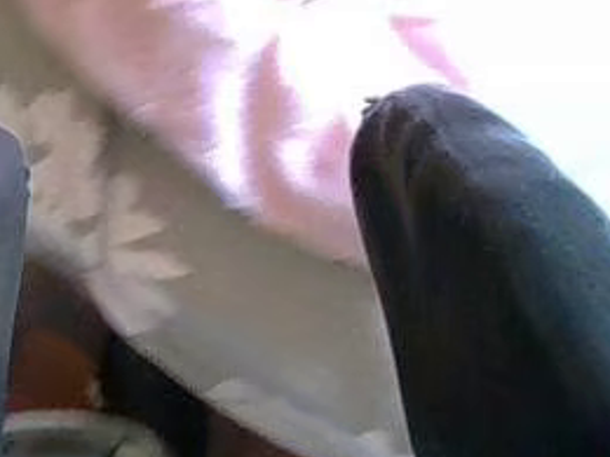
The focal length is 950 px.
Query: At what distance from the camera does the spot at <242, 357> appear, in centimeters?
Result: Its depth is about 29.6 centimeters.
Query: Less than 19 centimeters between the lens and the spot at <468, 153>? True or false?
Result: True.
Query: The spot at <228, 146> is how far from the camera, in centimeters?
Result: About 22.6 centimeters.
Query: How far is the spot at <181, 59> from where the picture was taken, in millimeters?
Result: The camera is 216 millimeters from the spot at <181, 59>.
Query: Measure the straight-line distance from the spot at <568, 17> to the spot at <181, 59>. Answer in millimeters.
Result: About 104 millimeters, straight-line.
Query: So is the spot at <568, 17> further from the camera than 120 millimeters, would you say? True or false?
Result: True.
